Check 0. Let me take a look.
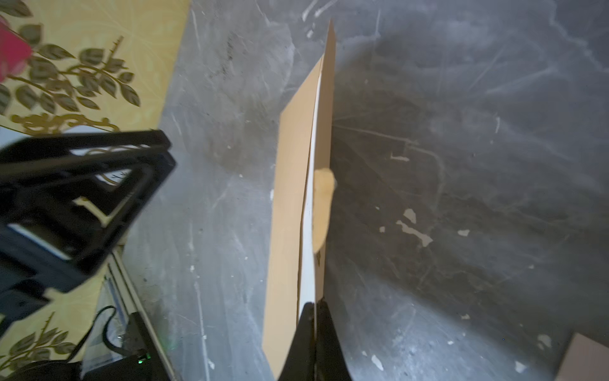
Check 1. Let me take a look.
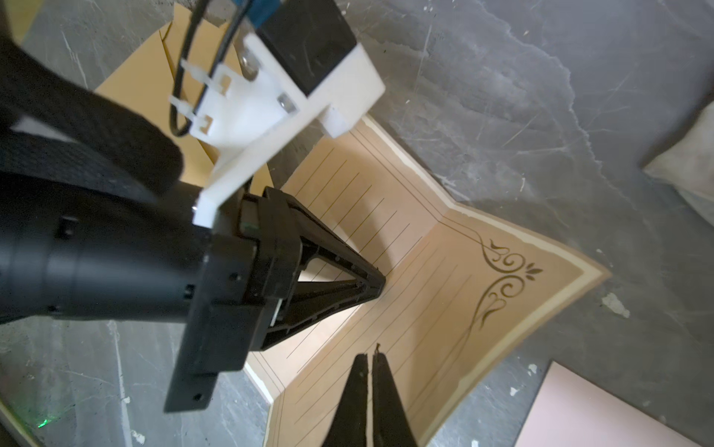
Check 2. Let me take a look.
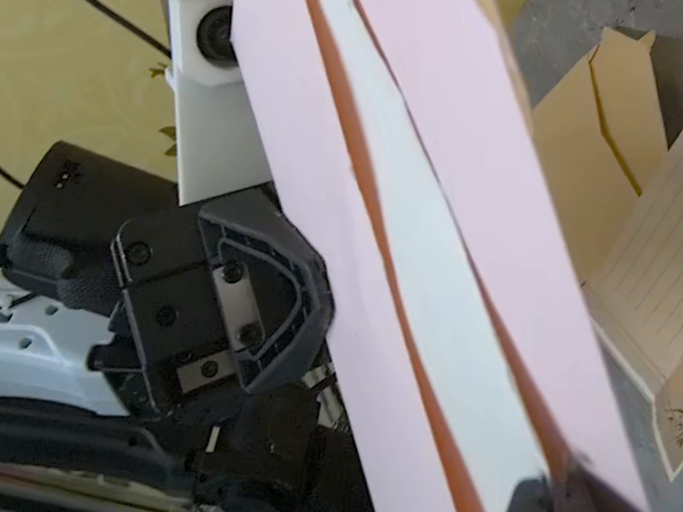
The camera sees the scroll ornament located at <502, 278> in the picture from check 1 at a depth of 10 centimeters.
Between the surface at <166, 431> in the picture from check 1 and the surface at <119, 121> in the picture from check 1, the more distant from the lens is the surface at <166, 431> in the picture from check 1.
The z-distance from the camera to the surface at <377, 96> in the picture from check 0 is 17 centimeters.
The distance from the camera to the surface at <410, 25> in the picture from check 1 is 20 centimeters.
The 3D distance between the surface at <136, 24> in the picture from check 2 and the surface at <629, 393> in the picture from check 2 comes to 58 centimeters.
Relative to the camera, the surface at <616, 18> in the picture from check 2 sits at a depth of 56 centimeters.
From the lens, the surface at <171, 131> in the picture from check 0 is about 39 centimeters away.
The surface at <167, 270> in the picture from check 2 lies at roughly 27 centimeters from the camera.
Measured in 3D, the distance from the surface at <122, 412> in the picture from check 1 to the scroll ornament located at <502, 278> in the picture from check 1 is 29 centimeters.
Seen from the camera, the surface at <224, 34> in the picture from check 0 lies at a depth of 32 centimeters.
